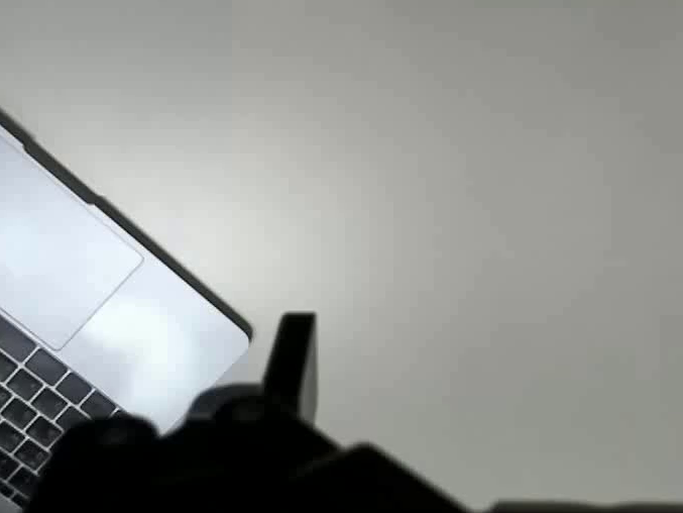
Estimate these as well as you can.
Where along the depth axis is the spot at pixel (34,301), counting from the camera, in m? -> ~0.46 m
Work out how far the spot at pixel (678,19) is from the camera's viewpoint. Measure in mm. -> ~421 mm
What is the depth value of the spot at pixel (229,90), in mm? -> ~430 mm
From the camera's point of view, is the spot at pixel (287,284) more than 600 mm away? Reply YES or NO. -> NO
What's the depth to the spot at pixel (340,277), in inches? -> ~18 in
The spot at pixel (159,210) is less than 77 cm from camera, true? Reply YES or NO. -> YES
